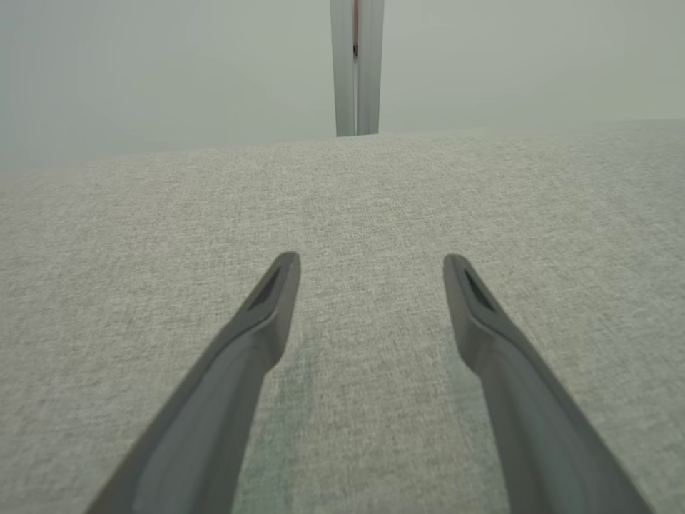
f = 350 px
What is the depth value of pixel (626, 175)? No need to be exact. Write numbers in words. twenty centimetres
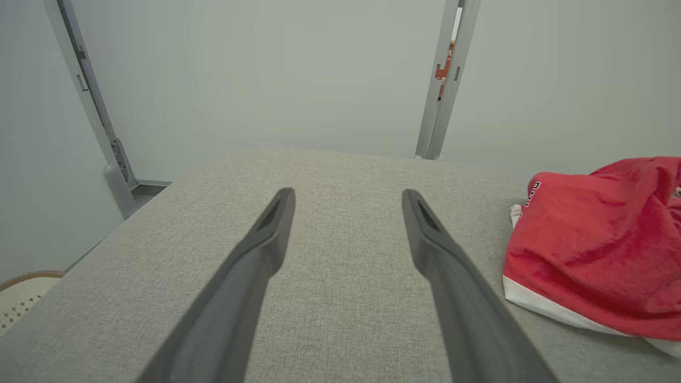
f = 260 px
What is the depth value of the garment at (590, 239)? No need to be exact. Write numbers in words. twenty centimetres
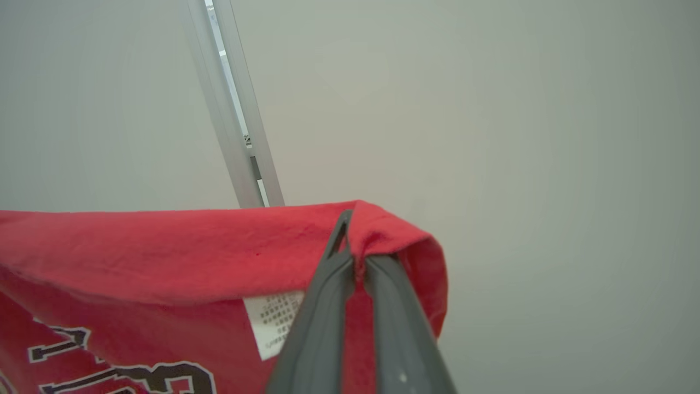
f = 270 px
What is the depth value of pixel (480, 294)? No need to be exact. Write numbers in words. forty-six centimetres
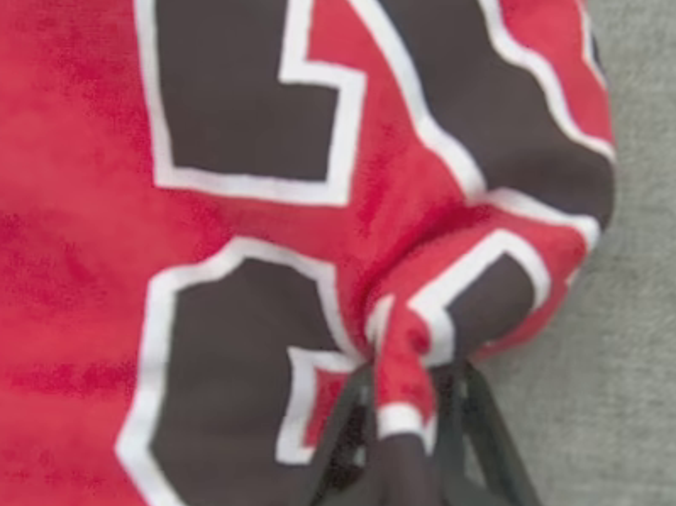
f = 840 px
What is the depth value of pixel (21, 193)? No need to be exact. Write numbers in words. twelve centimetres
